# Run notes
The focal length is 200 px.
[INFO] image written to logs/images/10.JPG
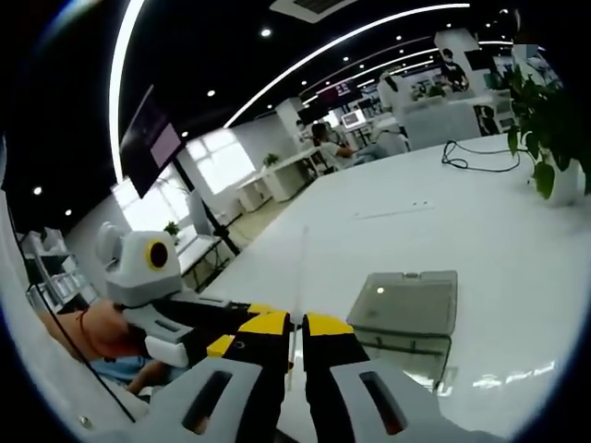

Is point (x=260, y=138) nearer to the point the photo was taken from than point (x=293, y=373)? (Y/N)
N
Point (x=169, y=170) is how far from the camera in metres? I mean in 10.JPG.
Depth: 4.10 m.
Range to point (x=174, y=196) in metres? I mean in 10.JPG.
Point (x=174, y=196) sits about 4.19 m away.
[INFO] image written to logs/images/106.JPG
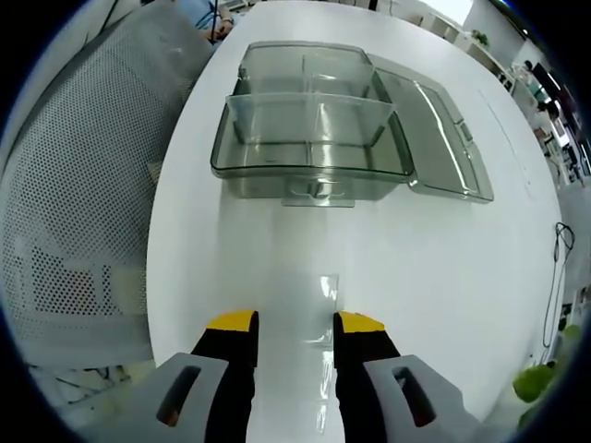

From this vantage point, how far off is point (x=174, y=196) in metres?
Depth: 0.14 m.
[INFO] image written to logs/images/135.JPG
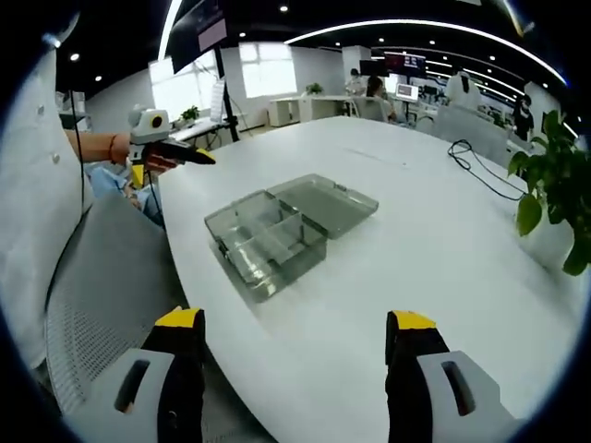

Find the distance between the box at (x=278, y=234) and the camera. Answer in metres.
The camera is 0.26 m from the box at (x=278, y=234).
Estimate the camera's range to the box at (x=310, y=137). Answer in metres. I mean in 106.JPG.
Depth: 0.15 m.
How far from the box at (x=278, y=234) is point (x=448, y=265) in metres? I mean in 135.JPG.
Just about 0.25 m.
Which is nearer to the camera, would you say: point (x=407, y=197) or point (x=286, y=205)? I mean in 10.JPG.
That would be point (x=407, y=197).
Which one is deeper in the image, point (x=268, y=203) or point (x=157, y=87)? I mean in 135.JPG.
Point (x=157, y=87), by depth.
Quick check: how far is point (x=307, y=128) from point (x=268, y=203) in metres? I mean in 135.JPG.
I'd say 0.73 m.
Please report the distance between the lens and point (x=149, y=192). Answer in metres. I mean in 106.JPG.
I'd say 0.15 m.
